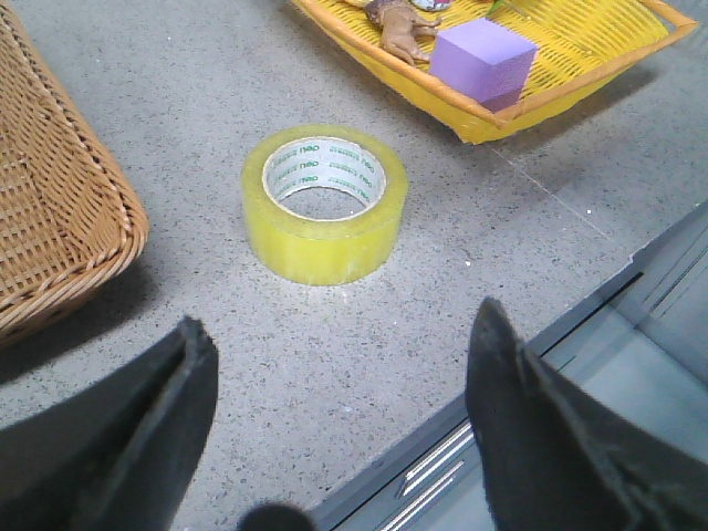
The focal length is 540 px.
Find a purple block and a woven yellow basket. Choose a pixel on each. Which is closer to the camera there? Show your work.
Purple block: at (480, 58), depth ≈ 41.6 cm
Woven yellow basket: at (589, 41), depth ≈ 56.7 cm
Depths: 41.6 < 56.7
Closer: purple block
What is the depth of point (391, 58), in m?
0.42
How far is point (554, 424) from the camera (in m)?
0.08
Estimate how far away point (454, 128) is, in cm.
44.0
